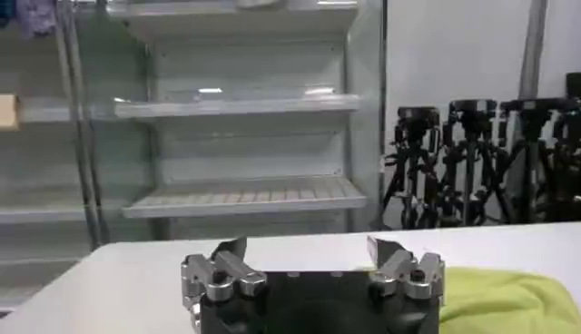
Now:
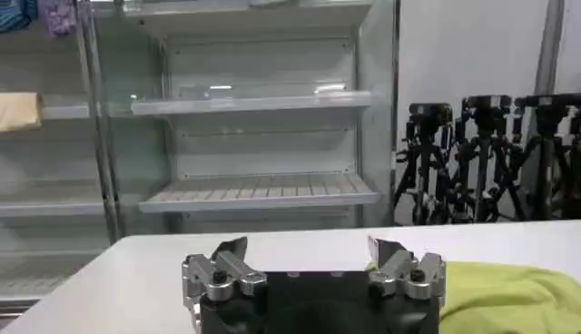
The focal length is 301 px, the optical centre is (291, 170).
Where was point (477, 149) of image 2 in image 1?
[464, 152]
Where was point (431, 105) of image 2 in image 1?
[419, 109]
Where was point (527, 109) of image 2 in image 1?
[512, 113]
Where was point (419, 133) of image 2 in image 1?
[408, 137]
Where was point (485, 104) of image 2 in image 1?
[471, 108]
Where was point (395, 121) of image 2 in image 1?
[383, 124]
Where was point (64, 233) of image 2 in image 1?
[45, 240]
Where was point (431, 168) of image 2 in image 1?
[419, 171]
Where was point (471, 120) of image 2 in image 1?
[458, 123]
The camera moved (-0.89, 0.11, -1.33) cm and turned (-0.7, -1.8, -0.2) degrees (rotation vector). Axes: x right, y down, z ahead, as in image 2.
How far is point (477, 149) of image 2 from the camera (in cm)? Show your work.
Same point in image 1: (464, 152)
Lens distortion: small
With the camera's turn undone = (464, 152) rotated by (0.7, 1.8, 0.2) degrees = (477, 149)
Shift in x = 477 - 477 = 0 px, too small to triangulate
Estimated depth: about 127.7 cm
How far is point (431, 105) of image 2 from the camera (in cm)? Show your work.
Same point in image 1: (419, 109)
Lens distortion: small
With the camera's turn undone = (419, 109) rotated by (0.7, 1.8, 0.2) degrees = (431, 105)
Shift in x = 431 - 431 = 0 px, too small to triangulate
Estimated depth: about 117.0 cm
